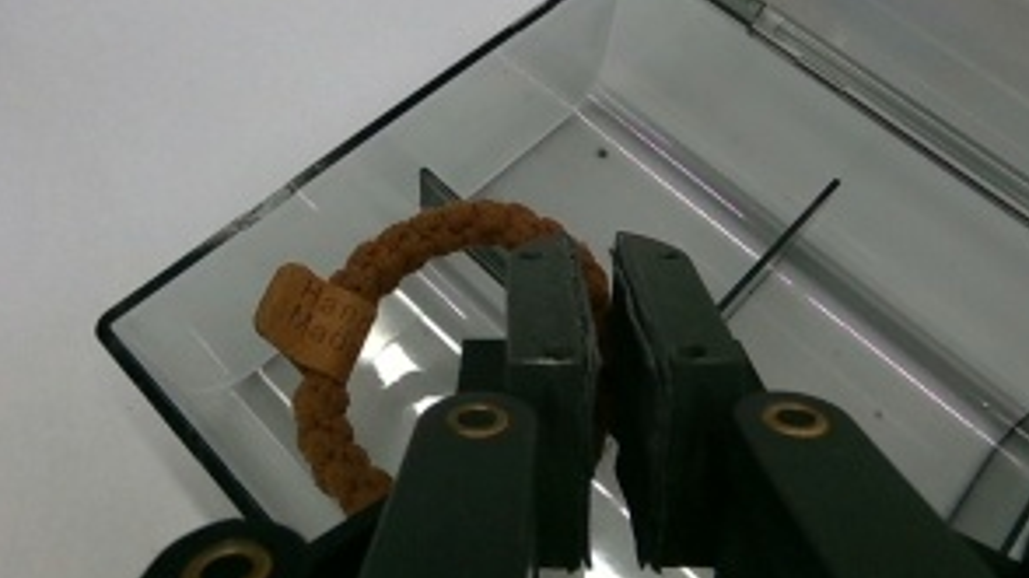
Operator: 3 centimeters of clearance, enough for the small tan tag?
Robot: yes
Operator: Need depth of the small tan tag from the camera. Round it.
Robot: roughly 10 centimeters
